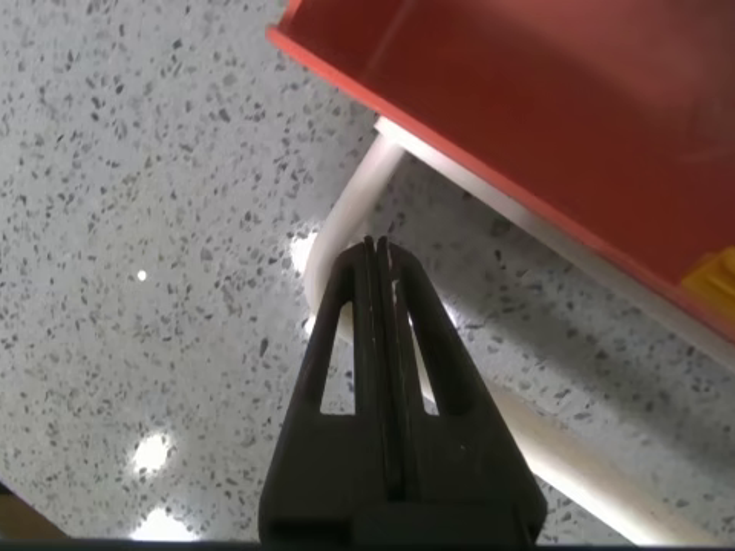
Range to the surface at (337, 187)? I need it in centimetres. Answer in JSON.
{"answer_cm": 16}
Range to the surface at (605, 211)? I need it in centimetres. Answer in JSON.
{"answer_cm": 13}
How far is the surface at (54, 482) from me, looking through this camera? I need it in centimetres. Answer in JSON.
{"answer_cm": 22}
